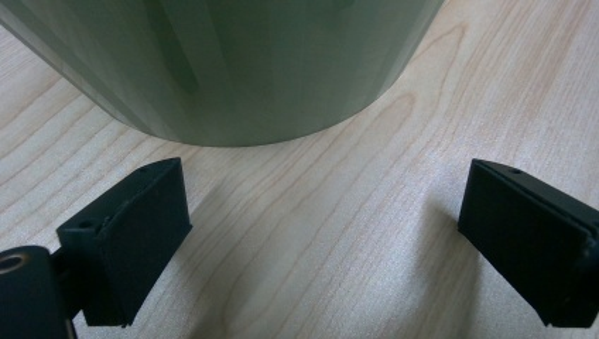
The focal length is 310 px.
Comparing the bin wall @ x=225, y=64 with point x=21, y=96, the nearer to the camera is the bin wall @ x=225, y=64.
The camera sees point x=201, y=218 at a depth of 10 cm.
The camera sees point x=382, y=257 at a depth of 9 cm.
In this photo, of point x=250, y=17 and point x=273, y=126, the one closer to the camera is point x=250, y=17.
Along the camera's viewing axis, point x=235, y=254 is 10 cm out.
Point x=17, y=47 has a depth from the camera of 13 cm.
